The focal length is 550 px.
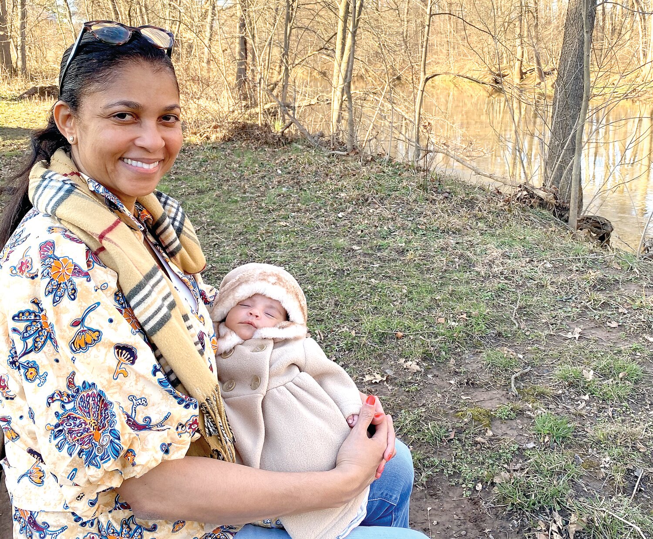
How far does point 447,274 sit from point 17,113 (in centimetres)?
1183

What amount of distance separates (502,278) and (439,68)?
10573 millimetres

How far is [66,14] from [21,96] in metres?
2.50

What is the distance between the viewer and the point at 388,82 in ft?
27.1

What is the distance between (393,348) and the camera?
382cm

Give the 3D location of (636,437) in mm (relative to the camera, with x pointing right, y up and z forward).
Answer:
(1608, -870, 2863)

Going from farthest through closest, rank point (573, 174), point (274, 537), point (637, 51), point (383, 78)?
point (383, 78)
point (637, 51)
point (573, 174)
point (274, 537)

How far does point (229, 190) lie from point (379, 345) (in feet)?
13.9

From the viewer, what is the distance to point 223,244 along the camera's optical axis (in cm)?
561

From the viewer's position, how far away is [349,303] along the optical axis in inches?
173

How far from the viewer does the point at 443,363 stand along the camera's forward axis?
365 centimetres

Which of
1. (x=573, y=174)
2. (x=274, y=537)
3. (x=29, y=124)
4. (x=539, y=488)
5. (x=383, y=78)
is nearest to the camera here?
(x=274, y=537)

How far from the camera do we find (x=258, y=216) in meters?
6.41

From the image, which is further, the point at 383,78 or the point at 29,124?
the point at 29,124

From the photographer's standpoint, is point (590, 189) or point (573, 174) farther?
point (590, 189)

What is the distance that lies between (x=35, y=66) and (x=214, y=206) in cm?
1594

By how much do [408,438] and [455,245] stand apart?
2728 millimetres

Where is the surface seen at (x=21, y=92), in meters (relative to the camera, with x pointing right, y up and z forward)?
(-8.43, 4.88, 15.24)

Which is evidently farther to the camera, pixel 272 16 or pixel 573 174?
pixel 272 16

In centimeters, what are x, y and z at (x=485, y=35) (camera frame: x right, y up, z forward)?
(289, 426, 1006)

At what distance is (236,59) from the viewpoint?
10.5 metres

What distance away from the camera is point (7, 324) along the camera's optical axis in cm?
112

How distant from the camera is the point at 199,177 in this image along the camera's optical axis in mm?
8008
